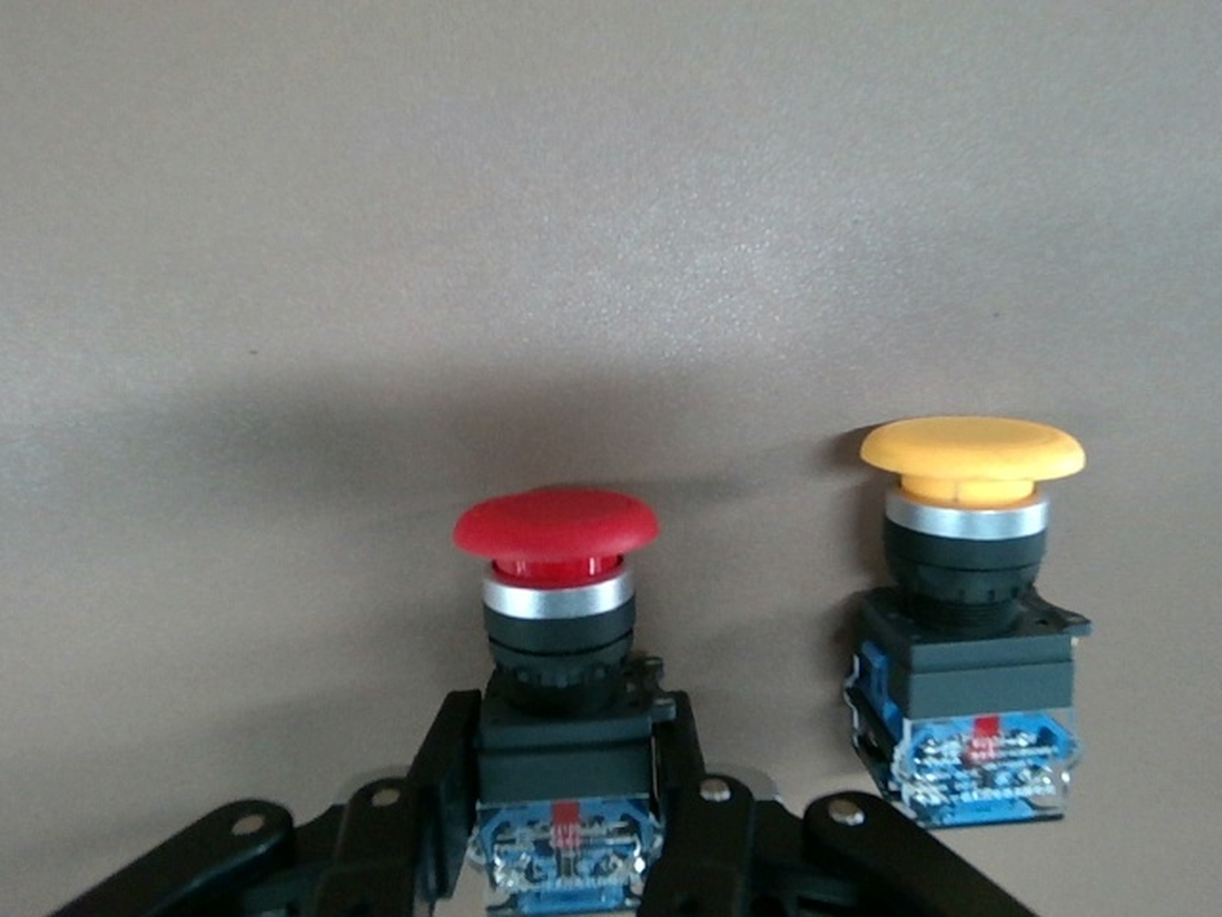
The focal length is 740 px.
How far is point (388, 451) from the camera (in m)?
0.156
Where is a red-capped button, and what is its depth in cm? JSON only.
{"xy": [554, 535], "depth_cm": 13.0}
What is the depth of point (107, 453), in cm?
15.4
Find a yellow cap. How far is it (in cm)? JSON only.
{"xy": [974, 463], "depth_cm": 13.5}
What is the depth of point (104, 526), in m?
0.156
